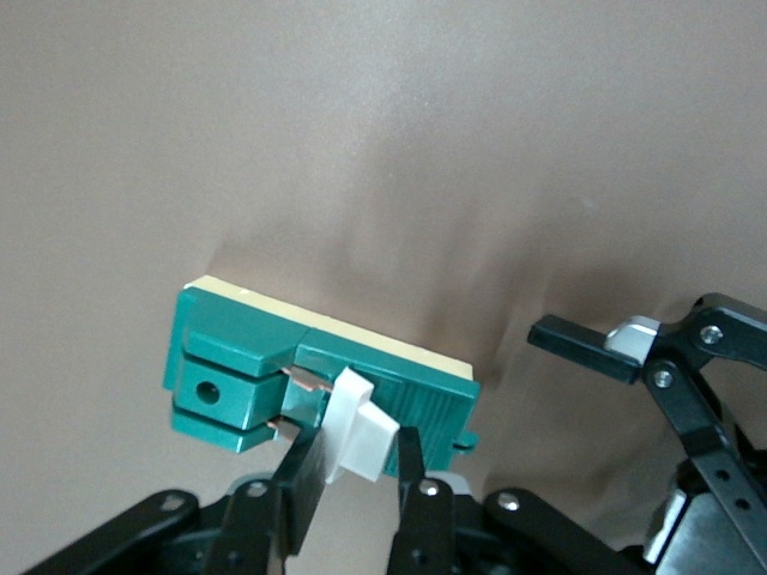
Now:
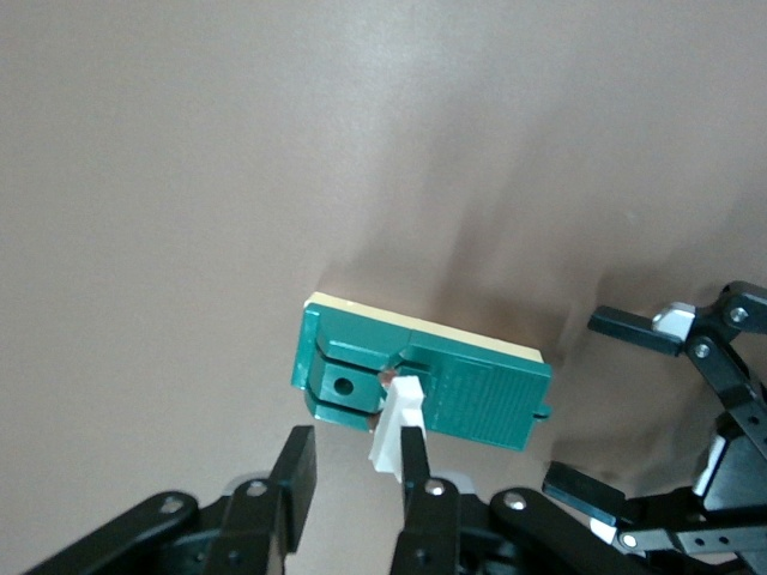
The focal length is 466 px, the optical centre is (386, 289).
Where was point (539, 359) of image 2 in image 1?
[468, 376]
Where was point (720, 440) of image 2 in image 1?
[680, 495]
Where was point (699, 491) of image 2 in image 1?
[651, 558]
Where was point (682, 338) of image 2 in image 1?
[640, 361]
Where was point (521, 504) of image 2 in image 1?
on the gripper
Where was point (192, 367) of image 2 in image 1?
[60, 356]
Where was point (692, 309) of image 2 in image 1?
[655, 325]
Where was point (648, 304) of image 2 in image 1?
[605, 316]
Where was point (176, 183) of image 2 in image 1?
[40, 128]
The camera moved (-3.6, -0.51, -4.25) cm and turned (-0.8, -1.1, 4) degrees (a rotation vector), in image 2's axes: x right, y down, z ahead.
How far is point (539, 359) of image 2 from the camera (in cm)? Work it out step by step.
Same point in image 1: (468, 376)
Lens distortion: small
With the camera's turn undone = (468, 376) rotated by (0.8, 1.1, -4) degrees = (483, 363)
Parallax in x = 483 - 539 = -56 px
Pixels from centre = 483 - 386 = 97 px
Depth = (focal length × move right - pixels from centre × move ahead) / parallax = (466 × (-3.6) - 97 × (-4.25)) / (-56) = (-1677.6 - (-412.25)) / (-56) = -1265.35 / (-56) = 22.6 cm
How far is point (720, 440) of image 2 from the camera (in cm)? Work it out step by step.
Same point in image 1: (680, 495)
Lens distortion: small
With the camera's turn undone = (680, 495) rotated by (0.8, 1.1, -4) degrees = (705, 468)
Parallax in y = 468 - 440 = 28 px
Pixels from centre = 468 - 289 = 179 px
Depth = (focal length × move down - pixels from centre × move ahead) / parallax = (466 × (-0.51) - 179 × (-4.25)) / 28 = (-237.66 - (-760.75)) / 28 = 523.09 / 28 = 18.7 cm
